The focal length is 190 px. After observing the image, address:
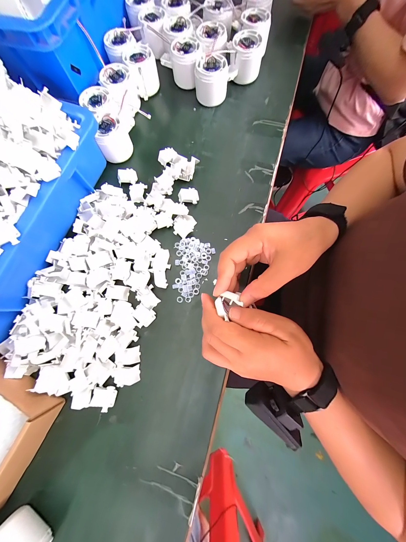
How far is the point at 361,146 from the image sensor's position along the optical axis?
22.87 inches

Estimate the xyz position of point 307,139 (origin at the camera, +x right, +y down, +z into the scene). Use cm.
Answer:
(32.8, -41.3, 58.9)

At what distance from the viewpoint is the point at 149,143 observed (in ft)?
1.187

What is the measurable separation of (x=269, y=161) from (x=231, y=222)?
13.5 cm

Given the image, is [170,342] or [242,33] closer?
[170,342]

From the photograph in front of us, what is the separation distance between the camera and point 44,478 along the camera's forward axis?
0.241m

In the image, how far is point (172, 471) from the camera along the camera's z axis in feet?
0.755

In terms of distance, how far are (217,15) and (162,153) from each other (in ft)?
0.949

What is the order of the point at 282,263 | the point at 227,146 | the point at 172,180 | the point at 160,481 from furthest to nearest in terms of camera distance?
the point at 227,146 > the point at 172,180 > the point at 160,481 > the point at 282,263

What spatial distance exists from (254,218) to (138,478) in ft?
1.265

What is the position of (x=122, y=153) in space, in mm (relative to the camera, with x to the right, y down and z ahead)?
(-141, -206, 327)

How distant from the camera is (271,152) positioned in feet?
1.108

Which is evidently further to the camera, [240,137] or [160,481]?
[240,137]

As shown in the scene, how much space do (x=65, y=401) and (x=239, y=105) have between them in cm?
57.1

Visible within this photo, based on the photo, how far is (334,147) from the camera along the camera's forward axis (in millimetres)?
587

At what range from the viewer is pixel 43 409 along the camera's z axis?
22.4 centimetres

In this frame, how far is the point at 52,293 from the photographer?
0.901 ft

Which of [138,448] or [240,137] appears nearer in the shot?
[138,448]

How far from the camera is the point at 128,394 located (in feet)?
0.840

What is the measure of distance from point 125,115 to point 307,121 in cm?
57.6

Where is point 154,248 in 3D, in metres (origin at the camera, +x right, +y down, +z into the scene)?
(-0.077, -0.035, 0.295)

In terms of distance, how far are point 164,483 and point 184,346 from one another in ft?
0.510

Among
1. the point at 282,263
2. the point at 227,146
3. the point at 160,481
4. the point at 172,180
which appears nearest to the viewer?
the point at 282,263
